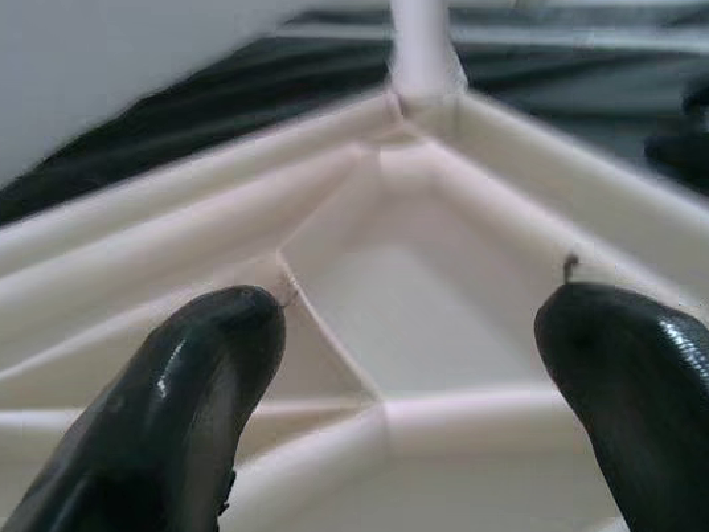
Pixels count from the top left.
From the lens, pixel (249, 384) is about 9cm away.
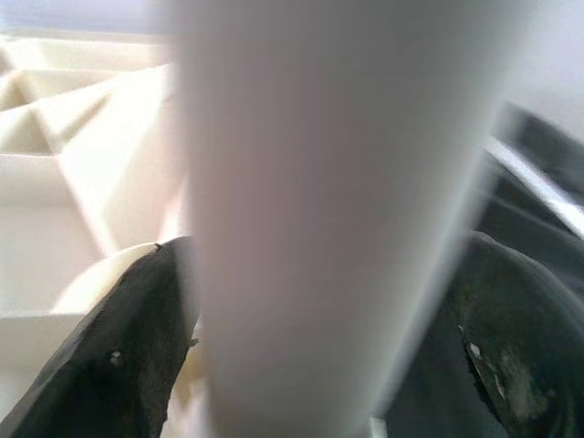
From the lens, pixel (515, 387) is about 7cm away.
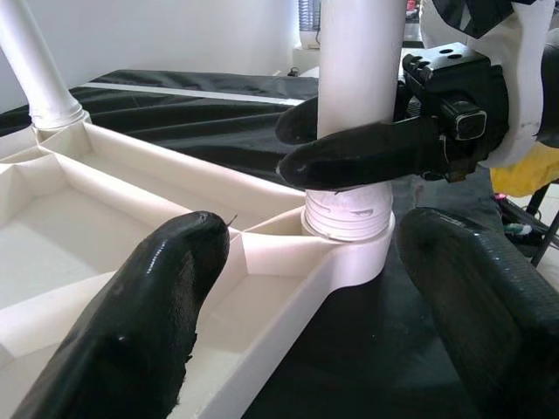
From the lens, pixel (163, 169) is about 31cm away.
